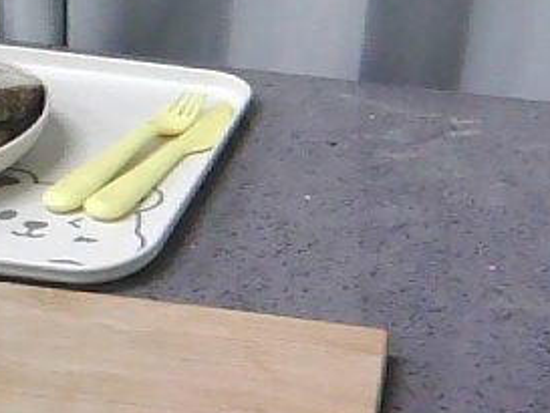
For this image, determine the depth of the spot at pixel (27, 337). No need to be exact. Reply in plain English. 41 cm or so.
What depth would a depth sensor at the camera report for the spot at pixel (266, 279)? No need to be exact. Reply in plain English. It's about 49 cm away.
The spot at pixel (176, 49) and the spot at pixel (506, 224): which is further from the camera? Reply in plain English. I think the spot at pixel (176, 49).
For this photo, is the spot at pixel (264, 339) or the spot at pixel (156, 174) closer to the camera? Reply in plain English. Going with the spot at pixel (264, 339).
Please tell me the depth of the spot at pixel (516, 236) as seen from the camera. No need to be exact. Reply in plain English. 54 cm, roughly.
